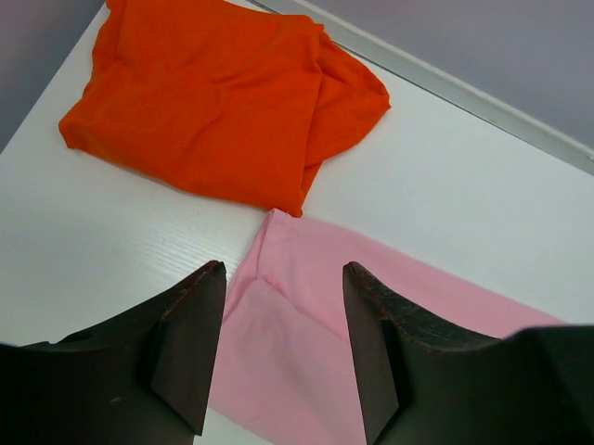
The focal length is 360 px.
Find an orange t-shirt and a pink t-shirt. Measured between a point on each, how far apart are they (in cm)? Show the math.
Orange t-shirt: pixel (221, 99), depth ≈ 34.5 cm
Pink t-shirt: pixel (285, 384), depth ≈ 33.1 cm
Difference in the image plane ≈ 27.3 cm
Depth difference = 34.5 - 33.1 = 1.4 cm
Straight-line distance = sqrt(difference in the image plane^2 + depth difference^2) = sqrt(27.3^2 + 1.4^2) = 27.3 cm
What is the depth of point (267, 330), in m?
0.338
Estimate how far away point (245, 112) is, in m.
0.345
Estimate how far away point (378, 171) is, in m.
0.387
